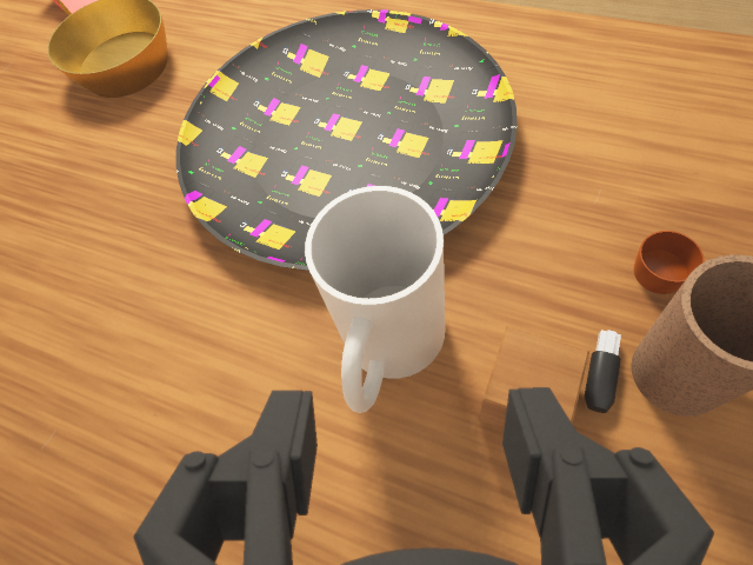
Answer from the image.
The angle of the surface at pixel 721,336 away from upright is 2°.
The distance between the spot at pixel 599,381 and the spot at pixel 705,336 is 8.1 cm.
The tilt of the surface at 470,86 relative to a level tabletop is 20°.
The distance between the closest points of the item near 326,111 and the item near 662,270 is 10.2 cm.
